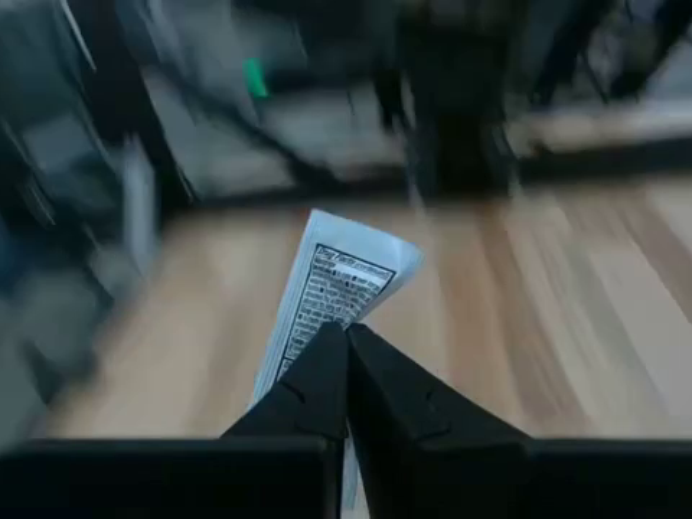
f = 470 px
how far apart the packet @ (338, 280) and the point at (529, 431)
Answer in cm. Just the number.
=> 25.8
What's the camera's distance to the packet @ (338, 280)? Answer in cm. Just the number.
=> 11.4
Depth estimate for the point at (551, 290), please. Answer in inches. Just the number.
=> 16.4
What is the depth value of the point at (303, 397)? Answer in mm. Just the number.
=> 69
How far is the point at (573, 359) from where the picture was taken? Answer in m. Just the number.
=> 0.355
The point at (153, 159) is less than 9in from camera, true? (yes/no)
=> no
